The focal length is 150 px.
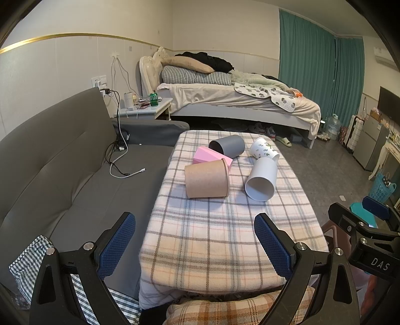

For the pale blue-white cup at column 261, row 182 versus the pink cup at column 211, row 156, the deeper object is the pink cup.
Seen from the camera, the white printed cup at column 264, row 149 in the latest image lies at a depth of 43cm.
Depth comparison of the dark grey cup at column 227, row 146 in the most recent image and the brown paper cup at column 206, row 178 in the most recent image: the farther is the dark grey cup.
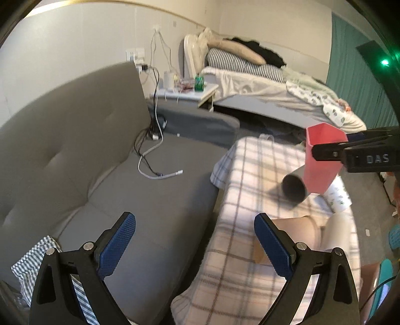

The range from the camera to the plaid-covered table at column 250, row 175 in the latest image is 36cm.
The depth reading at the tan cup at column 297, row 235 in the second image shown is 17cm.
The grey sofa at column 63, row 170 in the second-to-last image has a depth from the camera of 52cm.
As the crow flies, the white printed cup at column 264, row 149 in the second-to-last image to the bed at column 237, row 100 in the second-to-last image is 123cm.
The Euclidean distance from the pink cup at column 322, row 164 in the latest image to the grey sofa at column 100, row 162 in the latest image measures 71cm.
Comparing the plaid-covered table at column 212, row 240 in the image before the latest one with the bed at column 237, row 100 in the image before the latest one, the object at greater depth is the bed.
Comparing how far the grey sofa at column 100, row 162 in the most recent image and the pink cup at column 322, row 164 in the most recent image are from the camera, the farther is the grey sofa.
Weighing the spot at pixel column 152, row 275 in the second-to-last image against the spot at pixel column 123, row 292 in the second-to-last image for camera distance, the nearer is the spot at pixel column 152, row 275 in the second-to-last image.
